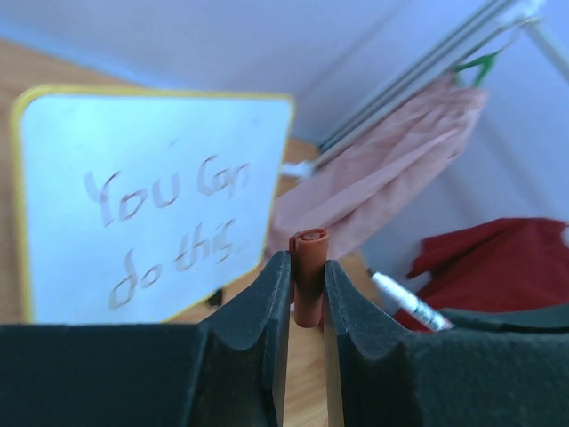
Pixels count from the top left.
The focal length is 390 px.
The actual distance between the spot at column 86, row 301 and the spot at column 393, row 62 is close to 82 cm.
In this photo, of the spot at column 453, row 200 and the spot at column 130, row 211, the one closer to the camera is the spot at column 130, row 211.
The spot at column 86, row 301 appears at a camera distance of 37 cm.
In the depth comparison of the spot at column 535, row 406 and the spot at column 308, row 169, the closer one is the spot at column 535, row 406.
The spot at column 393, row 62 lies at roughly 90 cm from the camera.
